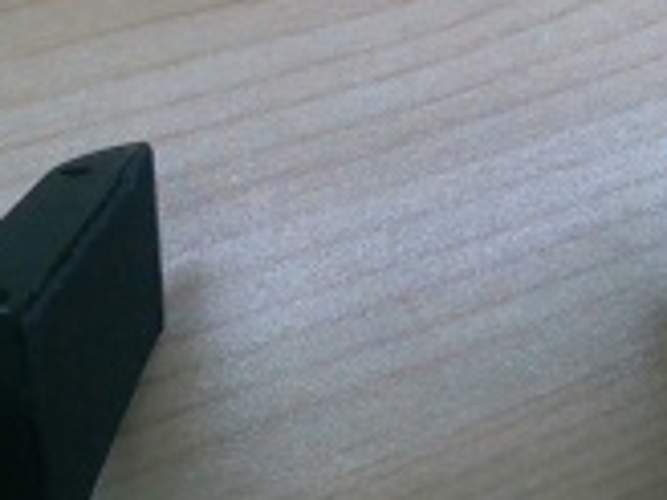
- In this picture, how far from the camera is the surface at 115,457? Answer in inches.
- 4.3 inches
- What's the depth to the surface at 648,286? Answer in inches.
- 4.5 inches
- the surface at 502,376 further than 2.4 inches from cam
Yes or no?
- yes
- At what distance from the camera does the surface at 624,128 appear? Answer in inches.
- 4.9 inches
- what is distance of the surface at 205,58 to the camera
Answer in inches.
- 5.1 inches
